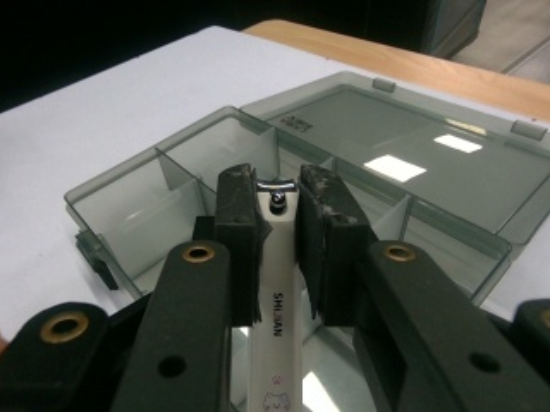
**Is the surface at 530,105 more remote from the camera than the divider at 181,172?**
yes

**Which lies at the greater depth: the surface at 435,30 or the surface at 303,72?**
the surface at 435,30

